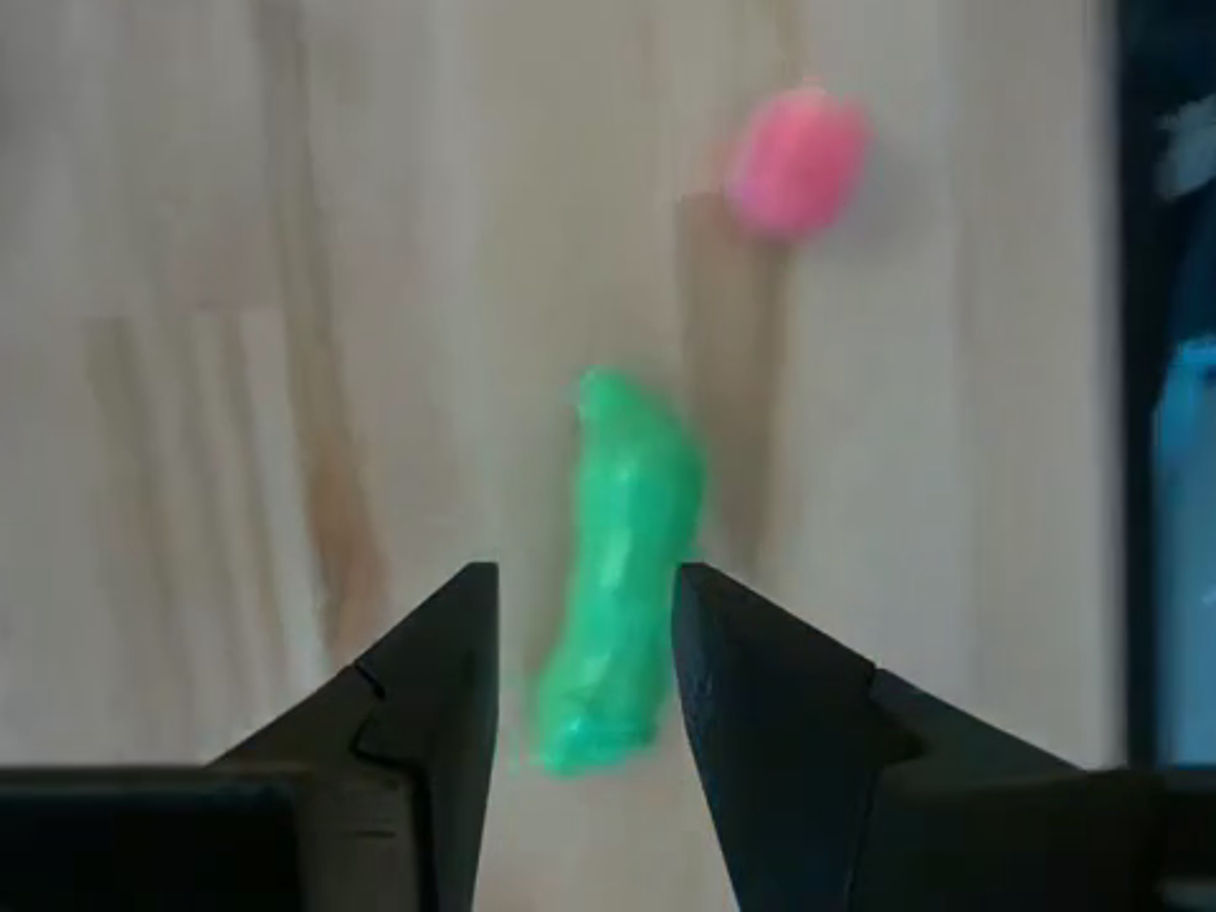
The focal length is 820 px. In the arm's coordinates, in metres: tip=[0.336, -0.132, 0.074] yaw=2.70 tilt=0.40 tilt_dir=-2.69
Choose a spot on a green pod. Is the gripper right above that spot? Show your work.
Green pod: pixel (639, 469)
Going straight down, the gripper lands at: (470, 525)
Offset right in the image ≈ 0.040 m
Offset up in the image ≈ 0.014 m
Image right, in the arm's axes = (cos(yaw), sin(yaw)) = (cos(2.70), sin(2.70)) = (-0.904, 0.427)
Image up, in the arm's axes = (-sin(yaw), cos(yaw)) = (-0.427, -0.904)
Move = offset right × image right + offset up × image up = 0.040 × (-0.904, 0.427) + 0.014 × (-0.427, -0.904) = (-0.042, 0.004) m
Target = tip + move = (0.336, -0.132) + (-0.042, 0.004) = (0.294, -0.128) m
Distance to move = √((-0.042)² + 0.004²) = 0.042 m
Lined up (within 0.02 m)? 0.042 ≥ 0.02, so no
